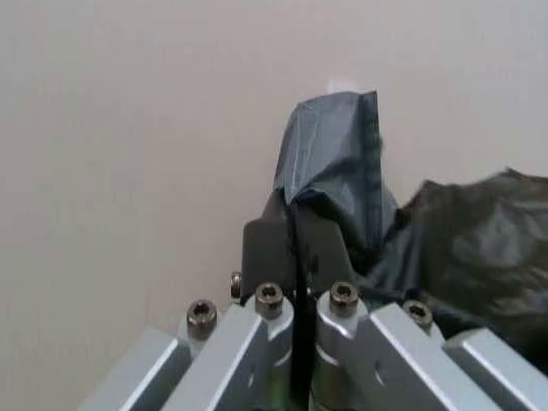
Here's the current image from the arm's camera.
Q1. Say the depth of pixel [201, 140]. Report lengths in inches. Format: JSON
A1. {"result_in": 15.5}

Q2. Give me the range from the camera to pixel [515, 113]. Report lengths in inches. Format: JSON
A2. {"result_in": 23.1}

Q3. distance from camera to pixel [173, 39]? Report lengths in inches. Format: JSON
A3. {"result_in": 14.8}

